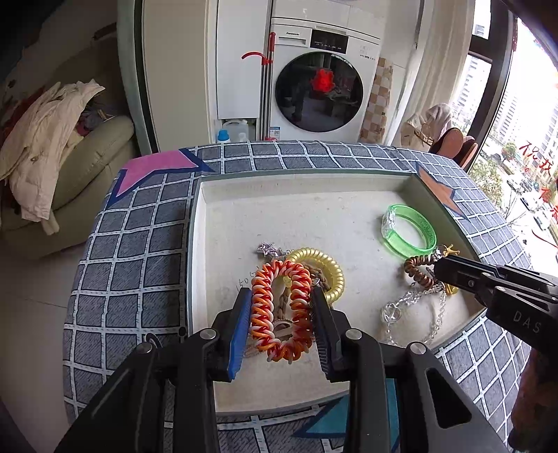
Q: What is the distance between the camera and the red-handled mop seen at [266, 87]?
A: 775 millimeters.
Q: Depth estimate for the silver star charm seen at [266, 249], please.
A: 193 millimeters.
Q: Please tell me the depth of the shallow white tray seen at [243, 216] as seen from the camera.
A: 221 millimeters.
